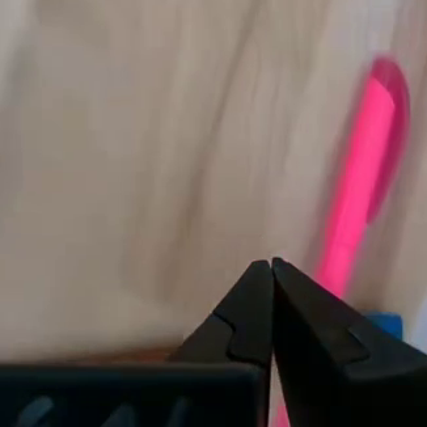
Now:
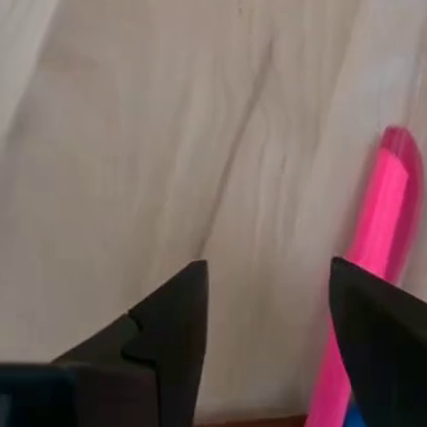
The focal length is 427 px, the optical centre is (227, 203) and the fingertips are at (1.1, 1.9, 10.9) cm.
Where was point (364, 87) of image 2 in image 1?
[353, 15]
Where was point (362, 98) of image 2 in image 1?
[350, 27]
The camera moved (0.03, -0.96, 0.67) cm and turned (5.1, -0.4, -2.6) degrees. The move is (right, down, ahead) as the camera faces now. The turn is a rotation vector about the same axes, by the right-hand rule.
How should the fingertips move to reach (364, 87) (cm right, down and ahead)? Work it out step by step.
Match in image 1: (353, 15)
Lens distortion: small
Corrected for the turn = (353, 15) rotated by (-5.1, 0.4, 2.6) degrees = (359, 64)
Disparity in y = 64 - 87 = -23 px
Pixels from centre = 64 - 203 = -139 px
Depth = (focal length * move down - pixels from centre * move ahead) / disparity = (427 * (-0.96) - (-139) * 0.67) / (-23) = (-409.92 - (-93.13)) / (-23) = -316.79 / (-23) = 13.8 cm
Right of the camera = (x - centre x) * depth / focal length = (364 - 227) * 13.8 / 427 = 4.4 cm
Down from the camera = (y - centre y) * depth / focal length = (87 - 203) * 13.8 / 427 = -3.7 cm
Offset = (right, down, depth) - fingertips = (4.4, -3.7, 13.8) - (1.1, 1.9, 10.9) = (3.3, -5.6, 2.9) cm
Would closing now pinch that exact spot? no
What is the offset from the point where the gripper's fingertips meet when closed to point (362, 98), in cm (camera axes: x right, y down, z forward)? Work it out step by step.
Match in image 1: (350, 27)
Lens distortion: small
Corrected for the turn = (350, 27) rotated by (-5.1, 0.4, 2.6) degrees = (356, 75)
Disparity in y = 75 - 98 = -23 px
Pixels from centre = 75 - 203 = -128 px
Depth = (focal length * move down - pixels from centre * move ahead) / disparity = (427 * (-0.96) - (-128) * 0.67) / (-23) = (-409.92 - (-85.76)) / (-23) = -324.16 / (-23) = 14.1 cm
Right of the camera = (x - centre x) * depth / focal length = (362 - 227) * 14.1 / 427 = 4.5 cm
Down from the camera = (y - centre y) * depth / focal length = (98 - 203) * 14.1 / 427 = -3.5 cm
Offset = (right, down, depth) - fingertips = (4.5, -3.5, 14.1) - (1.1, 1.9, 10.9) = (3.4, -5.4, 3.2) cm
Would closing now pinch that exact spot? no
